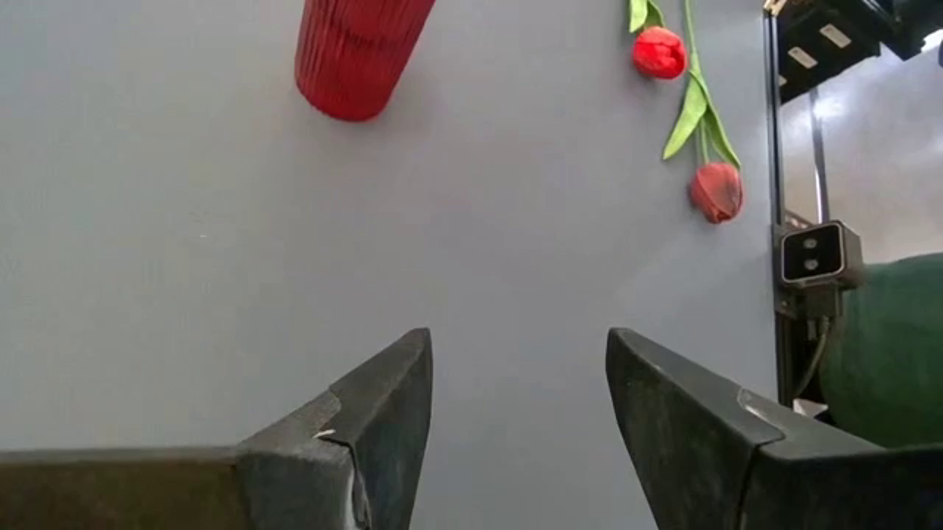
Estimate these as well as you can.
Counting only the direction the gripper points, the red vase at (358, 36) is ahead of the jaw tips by 12.4 cm.
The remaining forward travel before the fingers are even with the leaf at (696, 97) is 31.4 cm.
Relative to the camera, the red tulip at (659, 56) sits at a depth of 35.4 cm.
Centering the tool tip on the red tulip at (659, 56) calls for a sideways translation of 12.5 cm to the right.
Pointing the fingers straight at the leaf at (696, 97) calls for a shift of 16.7 cm to the right and 5.5 cm up.
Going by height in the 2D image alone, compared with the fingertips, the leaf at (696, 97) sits higher.
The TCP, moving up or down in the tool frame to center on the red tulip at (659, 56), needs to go 8.4 cm up.
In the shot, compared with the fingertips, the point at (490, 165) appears higher.
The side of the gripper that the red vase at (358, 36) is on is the left.
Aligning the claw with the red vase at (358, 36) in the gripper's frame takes 6.0 cm to the left and 8.0 cm up.
